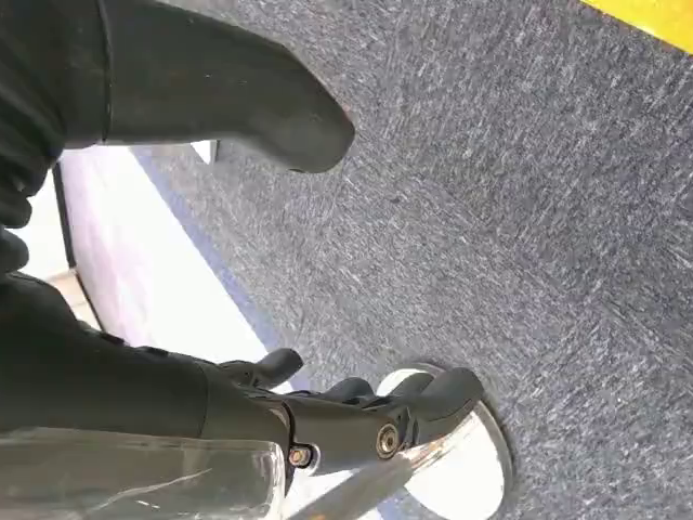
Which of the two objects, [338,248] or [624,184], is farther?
[338,248]

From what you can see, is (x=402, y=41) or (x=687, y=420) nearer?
(x=687, y=420)

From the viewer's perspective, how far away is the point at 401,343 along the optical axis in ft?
3.00

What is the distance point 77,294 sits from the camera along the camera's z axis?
3249 millimetres

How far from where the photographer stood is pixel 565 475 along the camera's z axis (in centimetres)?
70.2

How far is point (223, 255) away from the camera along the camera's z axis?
4.626ft

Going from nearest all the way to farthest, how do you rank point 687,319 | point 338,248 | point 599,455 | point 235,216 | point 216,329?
point 687,319
point 599,455
point 338,248
point 235,216
point 216,329

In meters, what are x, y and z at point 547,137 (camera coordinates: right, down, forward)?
(0.254, -0.155, 0.588)

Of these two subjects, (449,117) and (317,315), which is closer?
(449,117)

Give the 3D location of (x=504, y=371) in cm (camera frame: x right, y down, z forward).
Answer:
(25.0, 17.6, 73.8)

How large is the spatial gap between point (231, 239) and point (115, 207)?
1.04 m

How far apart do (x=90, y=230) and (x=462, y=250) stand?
241.6 centimetres

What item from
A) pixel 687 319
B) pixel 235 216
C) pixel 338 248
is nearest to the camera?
pixel 687 319

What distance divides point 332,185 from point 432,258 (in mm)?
272

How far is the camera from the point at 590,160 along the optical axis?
55.4cm

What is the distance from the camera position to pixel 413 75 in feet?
2.37

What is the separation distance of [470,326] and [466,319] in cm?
1.4

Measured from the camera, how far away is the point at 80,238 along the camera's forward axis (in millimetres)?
2812

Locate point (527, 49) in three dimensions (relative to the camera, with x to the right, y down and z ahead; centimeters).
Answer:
(22.5, -26.1, 57.7)

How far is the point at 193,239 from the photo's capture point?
1.55 metres

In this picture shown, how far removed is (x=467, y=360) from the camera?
0.79 meters

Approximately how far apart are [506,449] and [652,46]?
0.61m

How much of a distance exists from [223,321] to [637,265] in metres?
1.28
